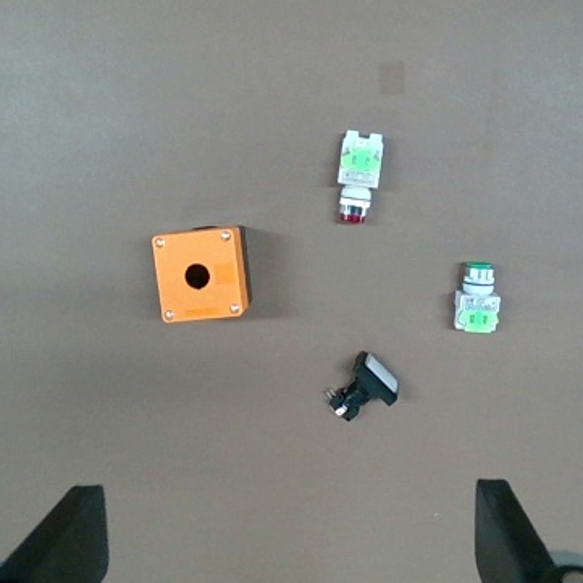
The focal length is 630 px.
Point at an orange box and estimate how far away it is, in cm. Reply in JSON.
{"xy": [197, 262], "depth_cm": 53.8}
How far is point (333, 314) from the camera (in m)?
0.606
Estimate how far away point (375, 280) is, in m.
0.602
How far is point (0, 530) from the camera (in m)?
0.638
